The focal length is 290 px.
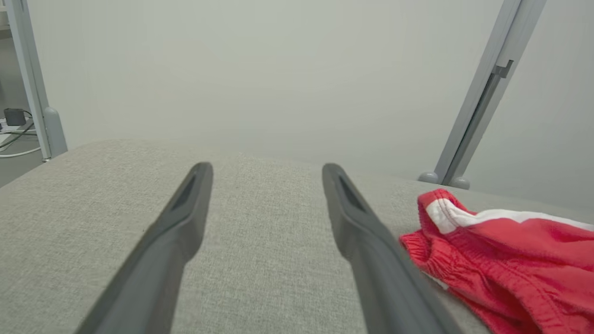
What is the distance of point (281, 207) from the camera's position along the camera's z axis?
29.8 centimetres

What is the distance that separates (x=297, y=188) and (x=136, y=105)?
0.575 meters

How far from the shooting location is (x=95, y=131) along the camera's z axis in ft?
2.484

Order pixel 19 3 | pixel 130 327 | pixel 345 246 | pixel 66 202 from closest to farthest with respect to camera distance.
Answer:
pixel 130 327
pixel 345 246
pixel 66 202
pixel 19 3

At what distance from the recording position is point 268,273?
22.3cm

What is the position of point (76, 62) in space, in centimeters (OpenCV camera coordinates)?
(-55.0, -26.1, 66.4)

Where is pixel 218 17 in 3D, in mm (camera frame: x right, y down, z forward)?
(-163, -313, 578)

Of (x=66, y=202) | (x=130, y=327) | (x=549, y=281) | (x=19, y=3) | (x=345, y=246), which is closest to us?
(x=130, y=327)

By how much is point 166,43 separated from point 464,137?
2.290 ft

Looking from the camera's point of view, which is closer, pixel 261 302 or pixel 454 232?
pixel 261 302

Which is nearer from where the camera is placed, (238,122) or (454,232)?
(454,232)

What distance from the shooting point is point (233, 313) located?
0.193m

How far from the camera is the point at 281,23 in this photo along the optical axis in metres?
0.573

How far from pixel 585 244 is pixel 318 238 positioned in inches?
7.76

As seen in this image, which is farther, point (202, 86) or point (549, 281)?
point (202, 86)

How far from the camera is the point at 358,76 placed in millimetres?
606

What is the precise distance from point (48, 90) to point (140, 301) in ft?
3.092

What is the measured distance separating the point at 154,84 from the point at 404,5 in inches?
22.42

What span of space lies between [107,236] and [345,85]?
522 millimetres

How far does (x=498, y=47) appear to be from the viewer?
556 millimetres

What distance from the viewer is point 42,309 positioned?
0.174 m

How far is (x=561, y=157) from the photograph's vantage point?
0.645m

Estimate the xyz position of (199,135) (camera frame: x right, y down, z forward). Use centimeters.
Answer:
(-24.8, -7.9, 72.3)
